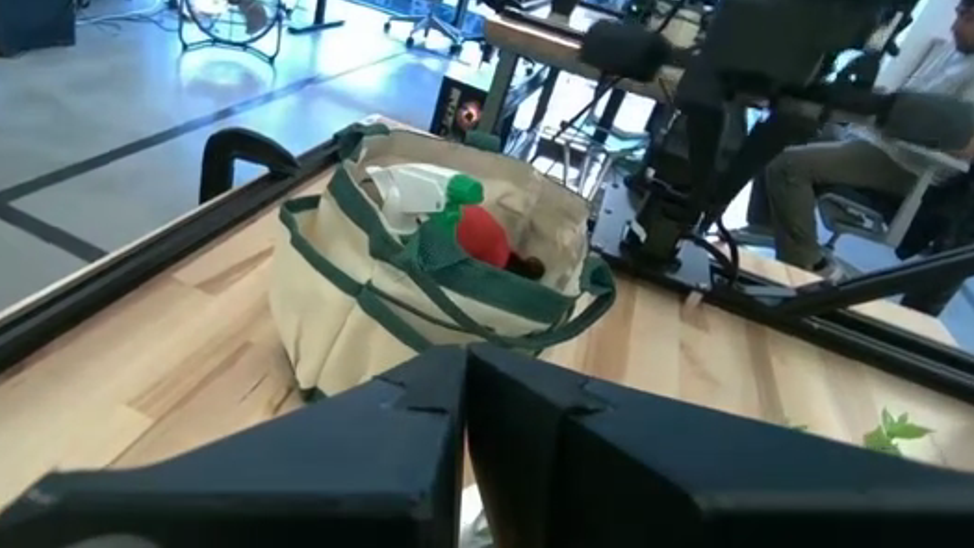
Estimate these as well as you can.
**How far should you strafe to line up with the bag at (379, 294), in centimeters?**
For the bag at (379, 294): 2.7 cm to the left.

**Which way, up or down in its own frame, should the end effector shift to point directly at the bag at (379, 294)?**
For pointing at the bag at (379, 294), the required vertical shift in gripper coordinates is down.

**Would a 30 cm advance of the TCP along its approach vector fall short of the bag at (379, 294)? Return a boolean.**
False

